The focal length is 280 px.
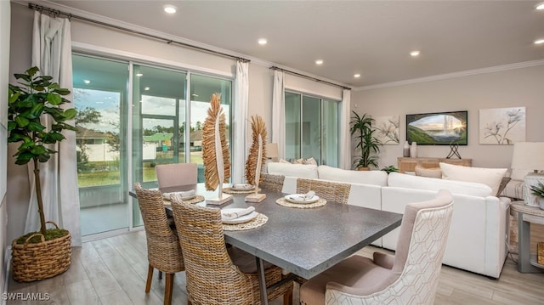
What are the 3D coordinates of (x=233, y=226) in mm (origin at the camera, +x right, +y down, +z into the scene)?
(-204, 389, 1470)

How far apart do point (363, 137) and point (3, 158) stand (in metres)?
6.85

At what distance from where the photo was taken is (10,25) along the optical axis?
282 cm

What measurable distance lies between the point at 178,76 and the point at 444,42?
403 centimetres

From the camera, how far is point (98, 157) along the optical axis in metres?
3.55

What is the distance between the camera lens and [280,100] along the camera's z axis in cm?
539

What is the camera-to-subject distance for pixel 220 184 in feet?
6.55

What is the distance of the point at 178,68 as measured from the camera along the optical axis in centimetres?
414

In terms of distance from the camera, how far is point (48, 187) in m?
2.98

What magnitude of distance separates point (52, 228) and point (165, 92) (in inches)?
85.3

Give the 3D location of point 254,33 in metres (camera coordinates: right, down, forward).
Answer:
(-0.24, -1.65, 3.87)

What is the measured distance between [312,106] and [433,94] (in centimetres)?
276

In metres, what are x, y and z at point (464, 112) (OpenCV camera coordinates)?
(4.13, -0.86, 5.99)

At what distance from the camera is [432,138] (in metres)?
6.41

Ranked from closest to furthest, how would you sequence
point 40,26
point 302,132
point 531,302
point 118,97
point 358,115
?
point 531,302
point 40,26
point 118,97
point 302,132
point 358,115

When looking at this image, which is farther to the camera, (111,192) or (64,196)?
(111,192)

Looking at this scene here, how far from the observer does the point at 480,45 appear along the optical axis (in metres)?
4.30

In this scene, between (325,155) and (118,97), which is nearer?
(118,97)

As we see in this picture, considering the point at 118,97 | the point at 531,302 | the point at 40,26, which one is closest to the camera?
the point at 531,302

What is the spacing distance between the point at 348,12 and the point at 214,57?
2.24m

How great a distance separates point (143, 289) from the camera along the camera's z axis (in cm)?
231

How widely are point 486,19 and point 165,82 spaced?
4276 mm
